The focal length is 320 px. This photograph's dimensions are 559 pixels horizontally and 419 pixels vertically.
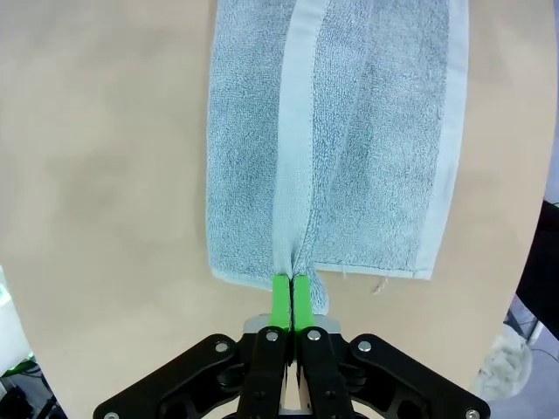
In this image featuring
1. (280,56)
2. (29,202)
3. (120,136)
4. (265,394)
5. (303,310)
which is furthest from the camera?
(29,202)

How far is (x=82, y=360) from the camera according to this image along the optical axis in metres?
0.319

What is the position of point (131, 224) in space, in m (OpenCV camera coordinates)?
(-0.130, 0.006, 0.255)

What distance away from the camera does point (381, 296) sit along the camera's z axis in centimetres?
26.6

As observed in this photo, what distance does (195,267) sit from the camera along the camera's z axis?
26.5cm

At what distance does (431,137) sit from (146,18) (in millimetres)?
244

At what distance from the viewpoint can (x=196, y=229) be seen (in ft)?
0.831

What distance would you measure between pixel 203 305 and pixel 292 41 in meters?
0.231

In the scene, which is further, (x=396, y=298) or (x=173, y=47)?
(x=396, y=298)

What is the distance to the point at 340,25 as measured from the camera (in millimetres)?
194

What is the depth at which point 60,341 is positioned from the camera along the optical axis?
12.32 inches

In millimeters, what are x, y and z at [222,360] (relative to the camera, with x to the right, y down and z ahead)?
(-19, 46, 93)

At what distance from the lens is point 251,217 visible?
0.247 metres

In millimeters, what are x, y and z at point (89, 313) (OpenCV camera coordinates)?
(-210, 106, 292)

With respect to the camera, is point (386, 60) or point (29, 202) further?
point (29, 202)

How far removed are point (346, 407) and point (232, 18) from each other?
0.241 m

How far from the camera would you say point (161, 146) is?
9.19 inches

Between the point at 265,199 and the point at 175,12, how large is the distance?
0.166 m

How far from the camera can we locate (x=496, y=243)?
246mm

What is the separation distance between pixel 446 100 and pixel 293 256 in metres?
0.174

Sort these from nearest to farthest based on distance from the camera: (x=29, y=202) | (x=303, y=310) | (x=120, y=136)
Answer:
(x=303, y=310) < (x=120, y=136) < (x=29, y=202)

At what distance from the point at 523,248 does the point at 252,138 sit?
0.276 metres
